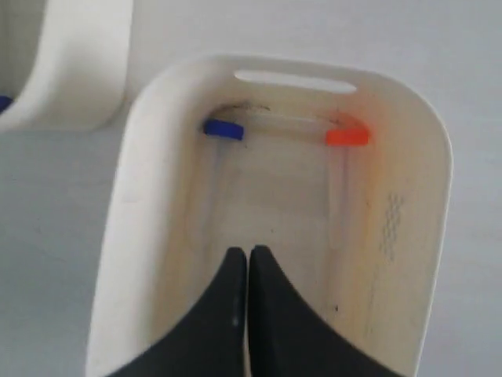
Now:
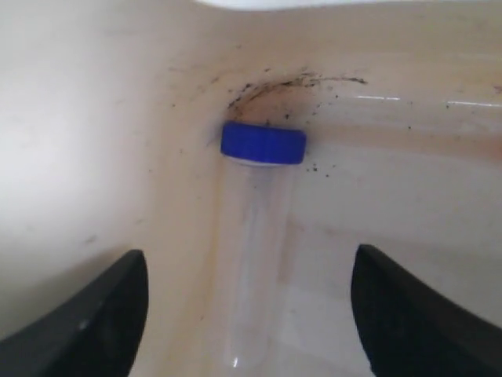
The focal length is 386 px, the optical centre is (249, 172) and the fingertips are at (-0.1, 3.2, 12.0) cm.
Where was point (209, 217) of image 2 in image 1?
[196, 164]
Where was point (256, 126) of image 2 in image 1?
[221, 121]
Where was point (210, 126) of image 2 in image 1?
[200, 121]
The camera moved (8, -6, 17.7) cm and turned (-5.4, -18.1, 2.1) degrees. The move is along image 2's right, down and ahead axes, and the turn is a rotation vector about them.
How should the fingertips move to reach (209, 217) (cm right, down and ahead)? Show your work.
In image 1: (196, 164)
Lens distortion: small
Without the rotation = (196, 164) rotated by (5.4, 18.1, -2.1) degrees = (318, 127)
Parallax in x = 318 − 209 = 109 px
Pixels from centre = 318 − 249 = 69 px
Depth = (focal length × move right − pixels from centre × move ahead) ÷ parallax = (386 × 8 − 69 × 17.7) ÷ 109 = (3088 − 1221.3) ÷ 109 = 1866.7 ÷ 109 = 17.1 cm
Right of the camera = (x − centre x) × depth ÷ focal length = (209 − 249) × 17.1 ÷ 386 = -1.8 cm
Down from the camera = (y − centre y) × depth ÷ focal length = (217 − 172) × 17.1 ÷ 386 = 2.0 cm
From the fingertips = (right, down, depth) − fingertips = (-1.8, 2.0, 17.1) − (-0.1, 3.2, 12.0) = (-1.7, -1.2, 5.1) cm
Between the fingers? no
